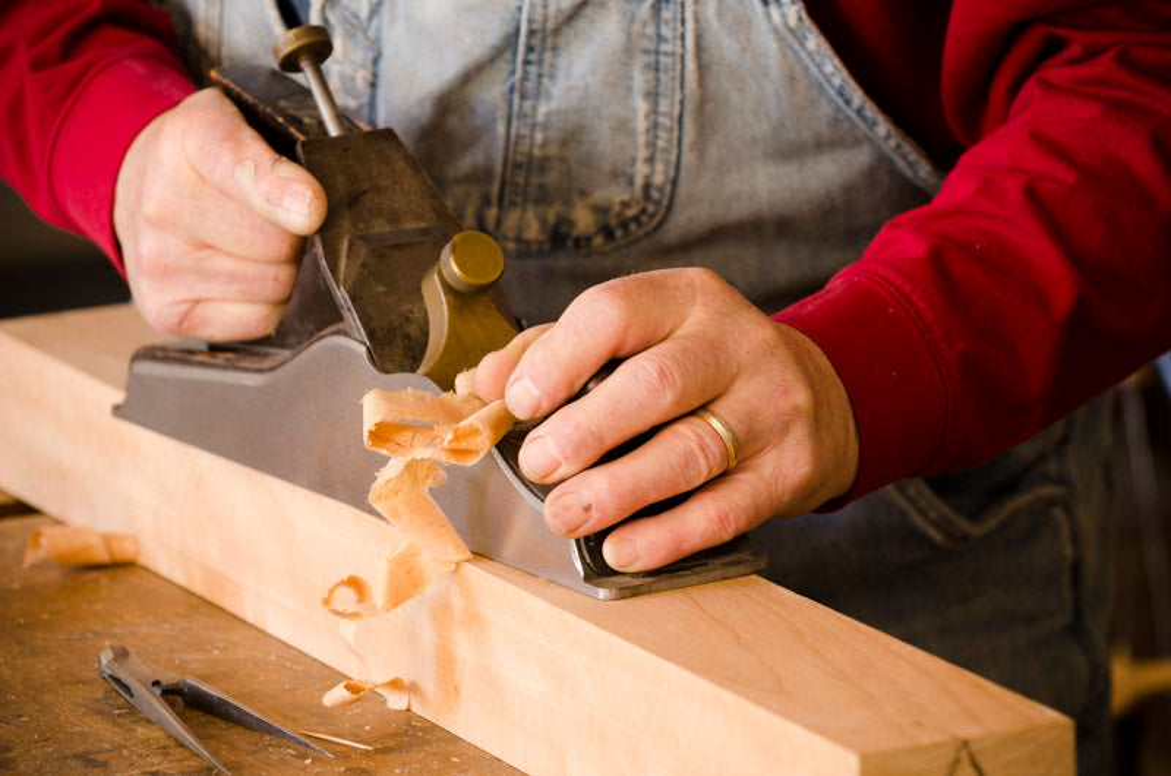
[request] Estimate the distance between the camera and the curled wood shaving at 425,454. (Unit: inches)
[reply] Somewhere near 22.6 inches.
